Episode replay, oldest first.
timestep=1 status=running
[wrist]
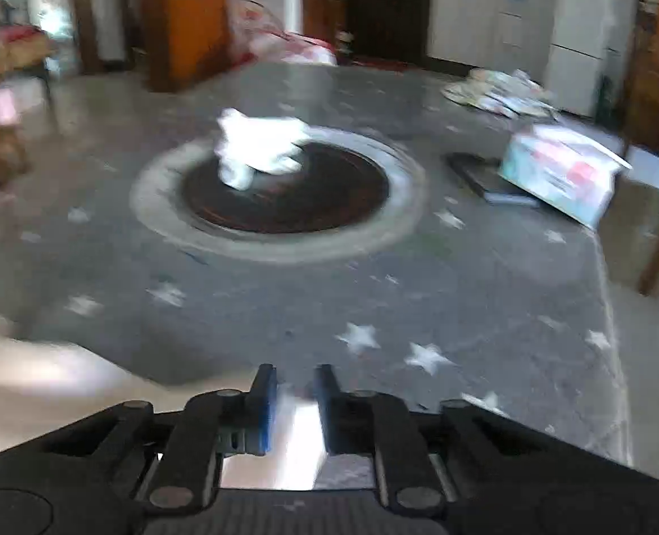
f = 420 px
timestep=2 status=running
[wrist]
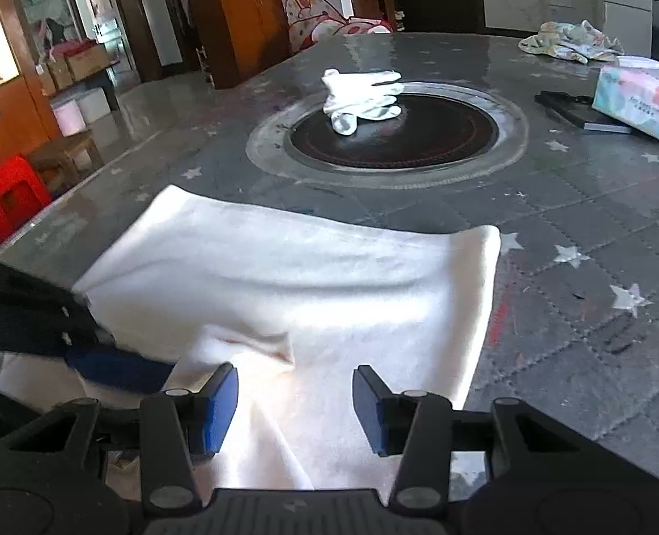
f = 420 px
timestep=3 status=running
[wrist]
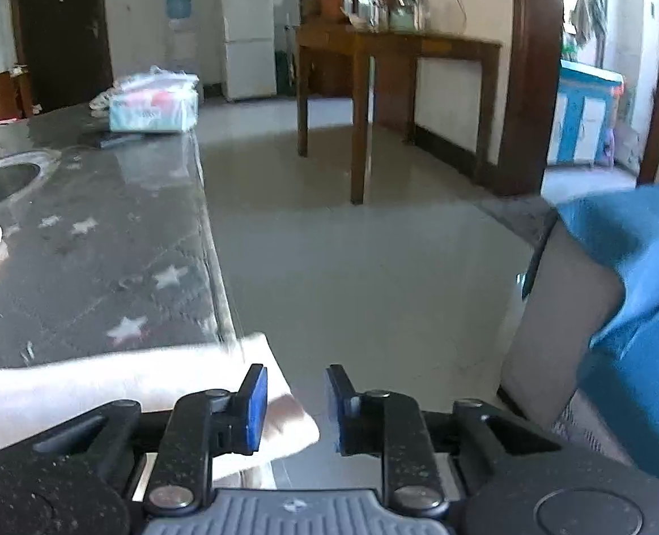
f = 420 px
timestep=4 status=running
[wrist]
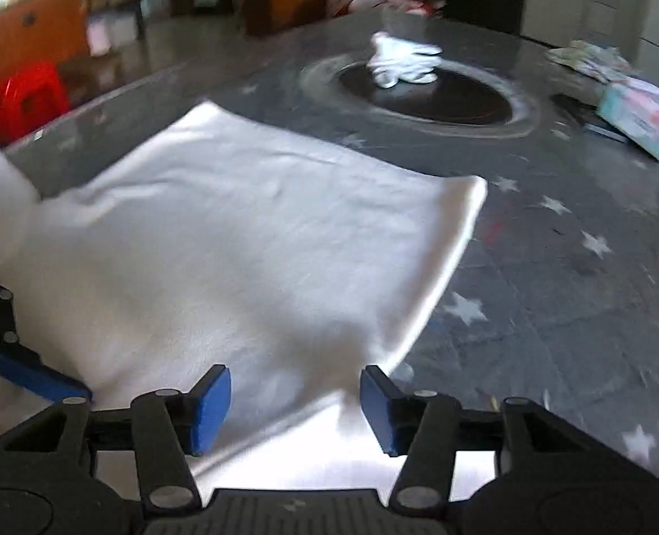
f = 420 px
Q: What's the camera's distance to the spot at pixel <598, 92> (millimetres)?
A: 597 millimeters
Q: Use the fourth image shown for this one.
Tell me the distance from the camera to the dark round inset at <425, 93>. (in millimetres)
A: 485 millimeters
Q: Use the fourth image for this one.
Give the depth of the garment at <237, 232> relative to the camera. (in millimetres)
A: 266 millimeters
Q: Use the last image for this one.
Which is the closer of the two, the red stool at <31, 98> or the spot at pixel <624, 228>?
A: the spot at pixel <624, 228>
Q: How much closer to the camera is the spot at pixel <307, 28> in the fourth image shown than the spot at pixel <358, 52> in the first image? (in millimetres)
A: 3304 millimeters
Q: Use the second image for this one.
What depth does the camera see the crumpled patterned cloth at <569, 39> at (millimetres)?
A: 637 millimeters
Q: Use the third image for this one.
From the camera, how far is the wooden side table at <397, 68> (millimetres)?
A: 2533 millimeters
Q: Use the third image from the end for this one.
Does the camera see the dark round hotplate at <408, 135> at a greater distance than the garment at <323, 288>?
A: yes
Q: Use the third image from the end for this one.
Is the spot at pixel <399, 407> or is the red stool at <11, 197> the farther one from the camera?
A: the red stool at <11, 197>
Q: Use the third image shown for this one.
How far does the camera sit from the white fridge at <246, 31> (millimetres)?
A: 3475 millimeters
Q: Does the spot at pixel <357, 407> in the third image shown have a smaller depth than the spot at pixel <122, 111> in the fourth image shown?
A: yes
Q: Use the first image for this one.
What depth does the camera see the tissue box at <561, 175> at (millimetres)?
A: 383 millimeters
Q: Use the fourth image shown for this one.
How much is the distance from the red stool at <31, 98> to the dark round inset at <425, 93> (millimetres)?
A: 1737 millimeters
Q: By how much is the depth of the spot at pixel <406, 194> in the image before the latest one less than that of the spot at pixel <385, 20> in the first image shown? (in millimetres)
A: 1755 millimeters
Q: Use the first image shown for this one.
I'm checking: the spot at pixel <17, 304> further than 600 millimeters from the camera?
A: no
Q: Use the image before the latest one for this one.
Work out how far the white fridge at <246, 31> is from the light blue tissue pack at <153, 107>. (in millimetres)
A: 3596 millimeters
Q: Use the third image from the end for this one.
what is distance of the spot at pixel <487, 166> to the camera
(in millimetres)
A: 346 millimeters
